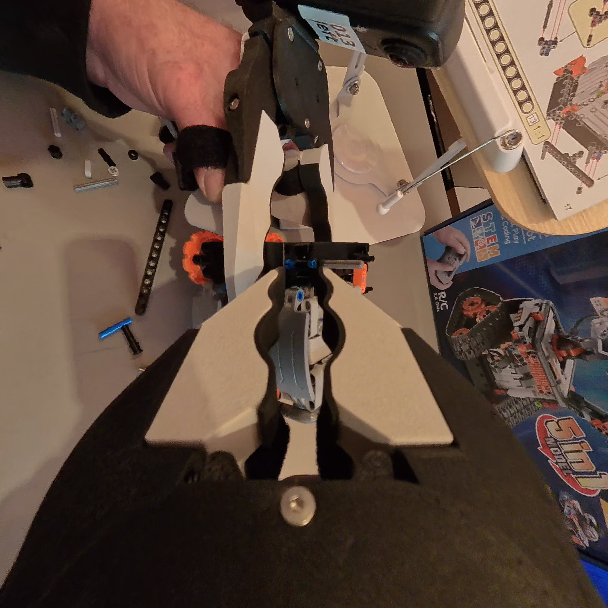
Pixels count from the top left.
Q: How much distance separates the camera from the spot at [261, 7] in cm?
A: 15.1
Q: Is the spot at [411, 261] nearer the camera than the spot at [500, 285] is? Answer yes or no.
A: No
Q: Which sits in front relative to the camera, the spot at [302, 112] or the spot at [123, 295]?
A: spot at [302, 112]
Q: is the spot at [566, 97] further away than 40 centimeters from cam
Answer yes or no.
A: No
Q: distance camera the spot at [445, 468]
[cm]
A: 5.9
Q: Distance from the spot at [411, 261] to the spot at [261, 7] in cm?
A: 28.9
